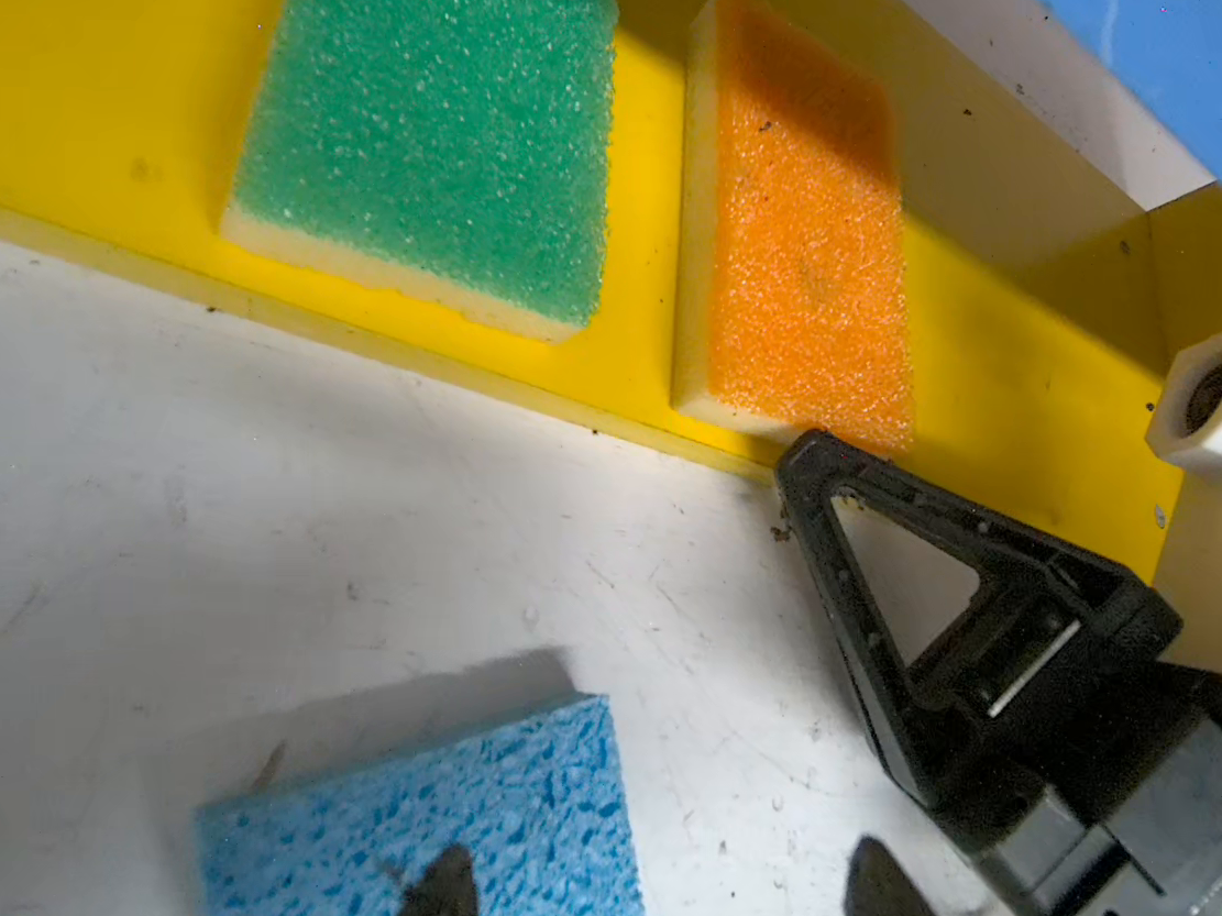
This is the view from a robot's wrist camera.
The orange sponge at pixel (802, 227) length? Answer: around 11.4 centimeters
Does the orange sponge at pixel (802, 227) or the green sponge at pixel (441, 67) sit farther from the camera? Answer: the orange sponge
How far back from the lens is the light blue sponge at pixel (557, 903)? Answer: around 14.3 centimeters
